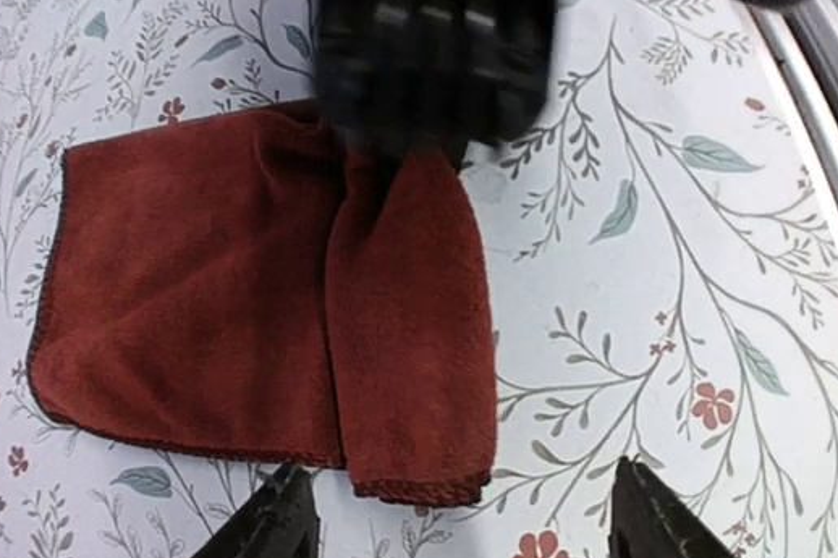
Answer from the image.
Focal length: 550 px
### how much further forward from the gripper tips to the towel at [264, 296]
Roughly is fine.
approx. 10 centimeters

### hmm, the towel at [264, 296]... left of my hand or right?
left

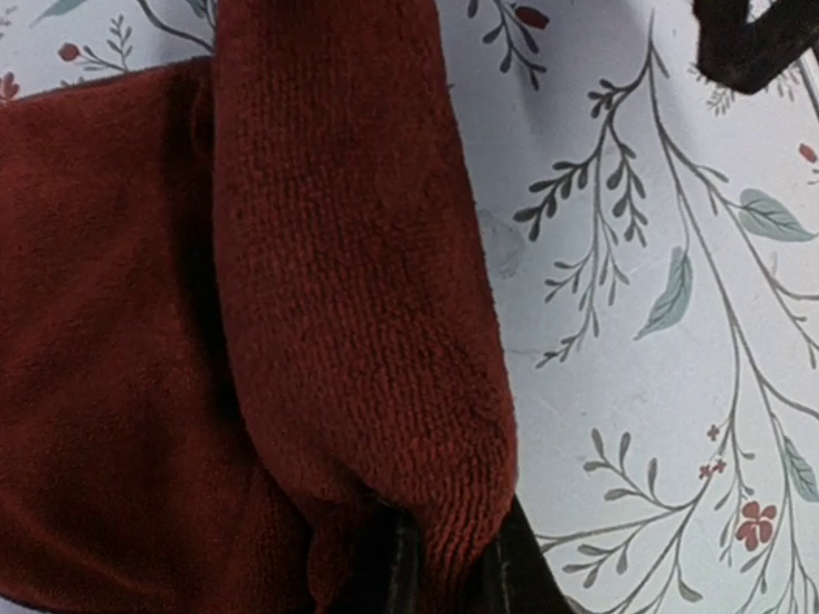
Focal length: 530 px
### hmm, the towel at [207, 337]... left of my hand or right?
left

